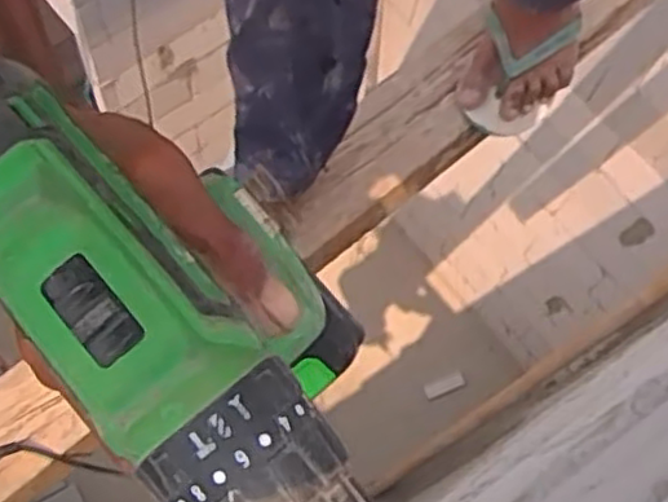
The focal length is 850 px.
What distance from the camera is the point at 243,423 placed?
20.1 cm

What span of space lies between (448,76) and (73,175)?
34.26 inches

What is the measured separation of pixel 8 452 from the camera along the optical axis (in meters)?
0.775

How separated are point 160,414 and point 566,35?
2.943 feet

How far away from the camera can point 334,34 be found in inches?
27.32

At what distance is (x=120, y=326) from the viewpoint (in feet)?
0.652

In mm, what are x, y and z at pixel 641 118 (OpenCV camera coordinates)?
(861, -365, 2653)

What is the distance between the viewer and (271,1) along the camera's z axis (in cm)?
64.9

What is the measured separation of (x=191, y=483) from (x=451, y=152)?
86.6 centimetres

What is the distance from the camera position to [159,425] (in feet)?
0.643

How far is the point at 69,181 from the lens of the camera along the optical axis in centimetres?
20.6

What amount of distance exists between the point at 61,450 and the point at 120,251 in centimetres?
68.7

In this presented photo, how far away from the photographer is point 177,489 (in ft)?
0.663

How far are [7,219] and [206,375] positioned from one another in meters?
0.061

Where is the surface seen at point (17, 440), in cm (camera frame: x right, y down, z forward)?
(-31.9, 19.0, 80.5)

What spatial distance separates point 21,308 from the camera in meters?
0.205

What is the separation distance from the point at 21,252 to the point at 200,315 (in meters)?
0.046

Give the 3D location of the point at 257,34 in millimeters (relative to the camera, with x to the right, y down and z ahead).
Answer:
(-64, -167, 685)
